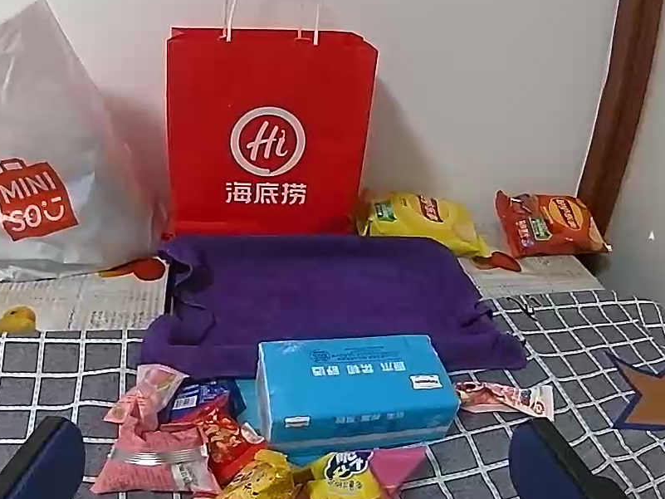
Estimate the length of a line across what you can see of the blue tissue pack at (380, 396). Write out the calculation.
True size ≈ 15.7 cm
Endpoints: (257, 403), (455, 393)
Size in the image = √((455 - 257)² + (403 - 393)²) = 198 px
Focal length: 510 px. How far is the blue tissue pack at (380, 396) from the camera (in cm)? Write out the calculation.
Distance = focal length × true size / size in the image = 510 × 15.7 / 198 = 40.4 cm
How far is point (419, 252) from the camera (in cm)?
63.0
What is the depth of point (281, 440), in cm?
37.4
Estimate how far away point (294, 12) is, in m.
0.589
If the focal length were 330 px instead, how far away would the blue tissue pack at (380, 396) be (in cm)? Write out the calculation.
Distance = focal length × true size / size in the image = 330 × 15.7 / 198 = 26.2 cm
